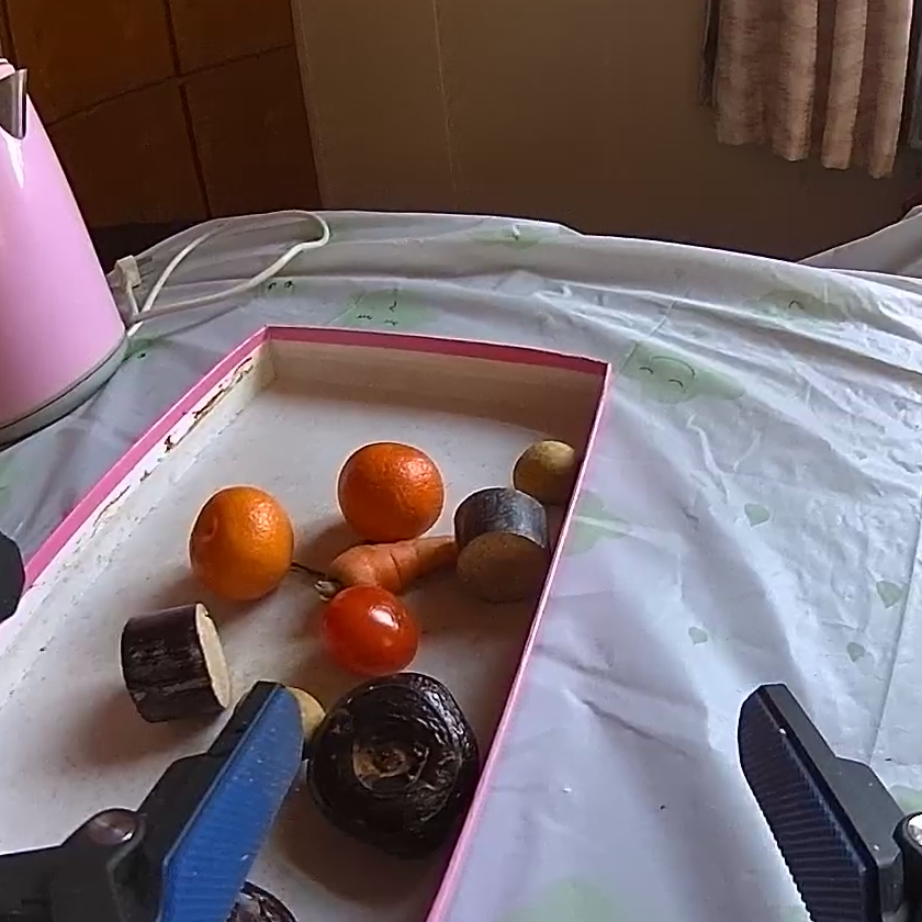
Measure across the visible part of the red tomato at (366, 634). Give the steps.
Physical span ~ 2.7 cm
Endpoints: (338, 663), (400, 601)
Span in pixels = sqrt((400 - 338)**2 + (663 - 601)**2) = 88 px
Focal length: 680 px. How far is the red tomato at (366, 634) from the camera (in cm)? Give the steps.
Depth = focal length * physical span / span in pixels = 680 * 2.7 / 88 = 20.9 cm
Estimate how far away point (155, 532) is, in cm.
26.0
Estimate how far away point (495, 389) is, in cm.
31.7
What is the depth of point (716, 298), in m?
0.408
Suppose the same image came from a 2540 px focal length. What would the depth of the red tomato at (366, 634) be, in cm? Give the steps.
Depth = focal length * physical span / span in pixels = 2540 * 2.7 / 88 = 77.9 cm
